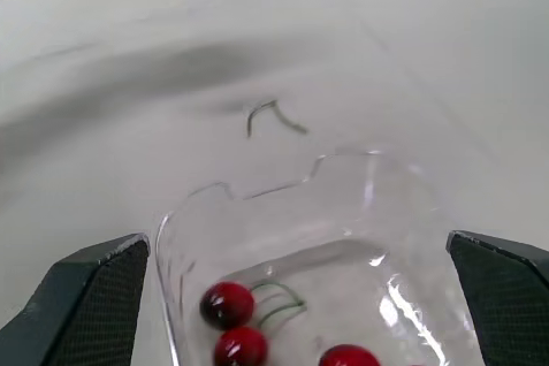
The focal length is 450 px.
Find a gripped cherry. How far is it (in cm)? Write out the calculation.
Location: (242, 348)
Edge pixels: (214, 355), (267, 355)
Apparent size = 267 - 214 = 53 px
Real size ≈ 2.8 cm
Depth = focal length × real size / apparent size = 450 × 2.8 / 53 = 23.8 cm
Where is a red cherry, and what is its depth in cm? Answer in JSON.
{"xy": [347, 365], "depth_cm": 23.0}
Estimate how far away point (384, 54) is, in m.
0.459
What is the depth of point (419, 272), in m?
0.292
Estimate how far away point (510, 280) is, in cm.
7.9
